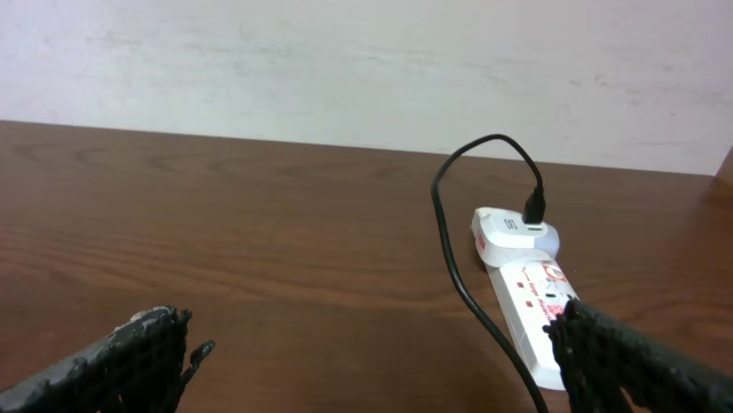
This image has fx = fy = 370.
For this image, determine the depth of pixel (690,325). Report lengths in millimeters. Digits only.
325
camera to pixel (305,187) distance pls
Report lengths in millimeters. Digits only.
482
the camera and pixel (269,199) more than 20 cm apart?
Yes
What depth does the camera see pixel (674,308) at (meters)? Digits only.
0.341
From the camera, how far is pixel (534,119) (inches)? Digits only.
22.7
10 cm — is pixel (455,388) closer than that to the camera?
No
